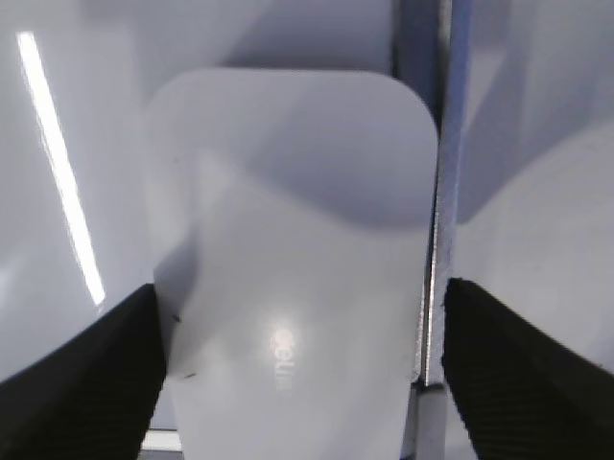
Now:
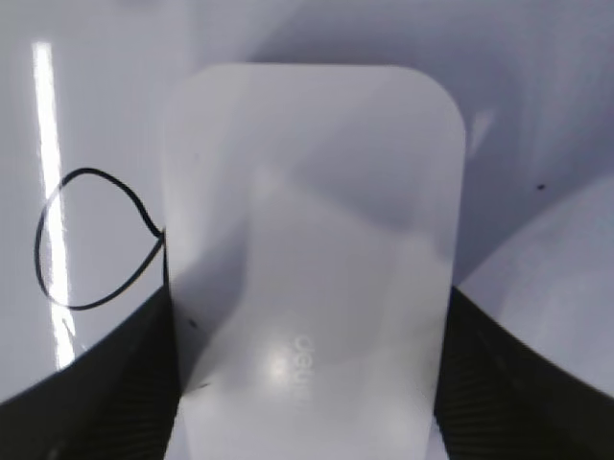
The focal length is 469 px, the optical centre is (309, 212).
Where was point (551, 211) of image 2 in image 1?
out of view
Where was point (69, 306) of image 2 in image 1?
out of view
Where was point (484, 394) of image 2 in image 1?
on the gripper
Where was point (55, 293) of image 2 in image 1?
out of view
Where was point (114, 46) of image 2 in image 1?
out of view
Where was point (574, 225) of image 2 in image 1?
out of view
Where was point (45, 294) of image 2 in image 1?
out of view
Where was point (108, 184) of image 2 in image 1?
out of view
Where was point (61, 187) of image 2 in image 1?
out of view
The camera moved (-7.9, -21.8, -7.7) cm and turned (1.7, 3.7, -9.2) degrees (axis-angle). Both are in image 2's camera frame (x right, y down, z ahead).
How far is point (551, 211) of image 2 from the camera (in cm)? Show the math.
In image 1: out of view, so can't triangulate
Depth by eye ~ 11.5 cm
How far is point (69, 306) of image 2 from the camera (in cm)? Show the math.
In image 1: out of view, so can't triangulate
Depth by eye ~ 13.9 cm
